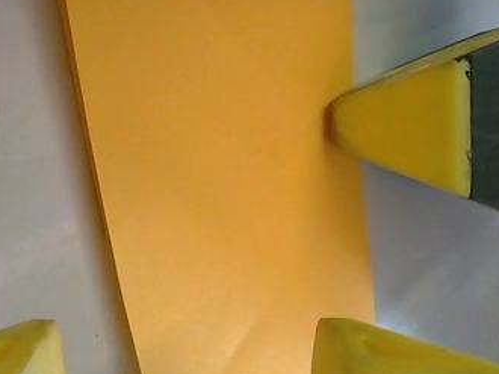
For alignment with the sheet at column 206, row 67, what lateral step should the arm take in cm? Just the number. Use signs: + is right.

+0.5

How much farther forward along the gripper's pointing direction is the sheet at column 206, row 67 than the fingertips in cm? Just the number.

6.5

